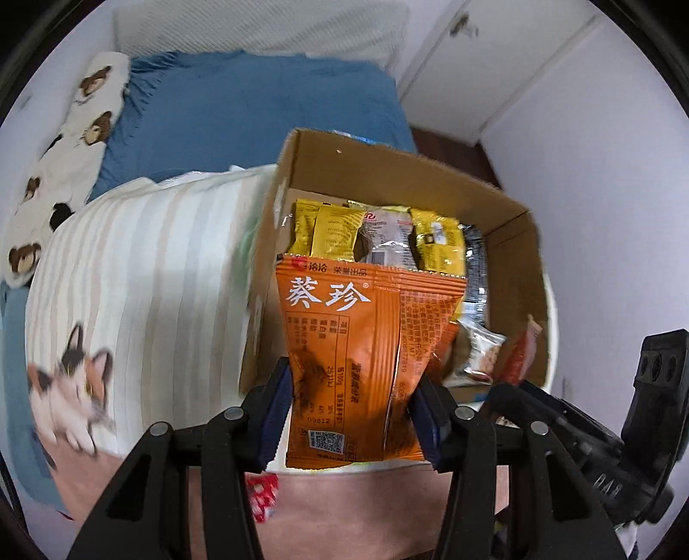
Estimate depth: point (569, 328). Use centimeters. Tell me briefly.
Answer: Approximately 120.6 cm.
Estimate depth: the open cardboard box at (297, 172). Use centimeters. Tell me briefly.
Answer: Approximately 28.1 cm.
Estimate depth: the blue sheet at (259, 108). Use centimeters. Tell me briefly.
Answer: Approximately 73.3 cm.
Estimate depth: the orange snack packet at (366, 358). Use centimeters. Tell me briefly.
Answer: Approximately 8.7 cm.
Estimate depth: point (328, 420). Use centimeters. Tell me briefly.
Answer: Approximately 9.0 cm.
